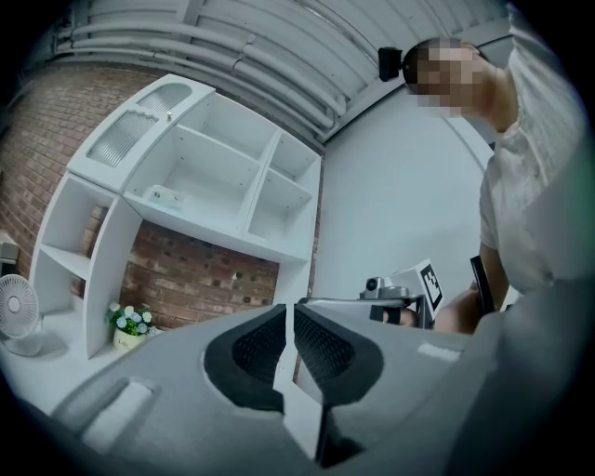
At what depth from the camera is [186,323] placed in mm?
487

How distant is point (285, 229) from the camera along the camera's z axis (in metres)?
0.799

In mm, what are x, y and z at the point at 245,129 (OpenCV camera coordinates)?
(-280, -605, 657)

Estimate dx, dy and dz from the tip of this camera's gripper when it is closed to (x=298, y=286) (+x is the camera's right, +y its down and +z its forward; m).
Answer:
(0.006, 0.162, 0.467)

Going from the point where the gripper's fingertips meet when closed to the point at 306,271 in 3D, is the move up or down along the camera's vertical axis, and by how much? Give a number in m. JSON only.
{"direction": "down", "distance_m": 0.095}

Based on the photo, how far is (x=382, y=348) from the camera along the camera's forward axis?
1.86 inches

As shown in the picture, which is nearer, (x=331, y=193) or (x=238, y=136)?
(x=238, y=136)

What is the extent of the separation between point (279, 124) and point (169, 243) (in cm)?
135.9

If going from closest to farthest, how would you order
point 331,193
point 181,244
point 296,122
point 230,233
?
point 230,233, point 181,244, point 331,193, point 296,122

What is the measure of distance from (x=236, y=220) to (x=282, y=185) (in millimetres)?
267

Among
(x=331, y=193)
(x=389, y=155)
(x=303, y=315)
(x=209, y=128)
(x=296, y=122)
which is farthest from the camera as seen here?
(x=296, y=122)

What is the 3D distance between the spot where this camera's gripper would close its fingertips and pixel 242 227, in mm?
395

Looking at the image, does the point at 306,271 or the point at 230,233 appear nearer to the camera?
the point at 230,233

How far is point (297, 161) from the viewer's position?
0.839 metres

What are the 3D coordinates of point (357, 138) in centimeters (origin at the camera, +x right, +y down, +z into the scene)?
(56.6, -89.3, 107.1)

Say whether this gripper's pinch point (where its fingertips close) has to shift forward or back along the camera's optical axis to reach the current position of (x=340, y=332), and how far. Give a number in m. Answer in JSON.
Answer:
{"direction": "back", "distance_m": 0.042}

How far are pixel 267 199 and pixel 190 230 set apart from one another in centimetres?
43.5

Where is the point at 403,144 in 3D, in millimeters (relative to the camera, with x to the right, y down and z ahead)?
(726, -623, 710)

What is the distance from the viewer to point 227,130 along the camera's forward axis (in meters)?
0.659

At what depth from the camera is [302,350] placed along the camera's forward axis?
9.3 centimetres

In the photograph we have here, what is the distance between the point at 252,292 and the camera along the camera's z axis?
709mm

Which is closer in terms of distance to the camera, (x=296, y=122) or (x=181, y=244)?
(x=181, y=244)

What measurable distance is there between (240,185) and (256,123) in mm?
359

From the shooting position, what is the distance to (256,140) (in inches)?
28.62

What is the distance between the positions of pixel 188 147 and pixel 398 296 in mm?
787

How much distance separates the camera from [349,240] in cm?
87.0

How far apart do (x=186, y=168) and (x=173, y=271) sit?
49.9 centimetres
